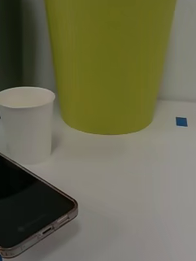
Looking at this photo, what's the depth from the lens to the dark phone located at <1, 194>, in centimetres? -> Maybe 29.7 cm.
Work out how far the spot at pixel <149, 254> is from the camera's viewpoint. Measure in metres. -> Maybe 0.277 m.
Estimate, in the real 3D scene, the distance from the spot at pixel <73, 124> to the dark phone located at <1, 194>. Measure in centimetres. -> My estimate is 23.1 cm.
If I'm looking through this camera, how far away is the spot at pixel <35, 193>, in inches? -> Roughly 11.7 in.
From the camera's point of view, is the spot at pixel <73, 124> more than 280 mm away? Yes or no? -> Yes
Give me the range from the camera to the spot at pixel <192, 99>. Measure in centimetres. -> That's 63.9 cm.
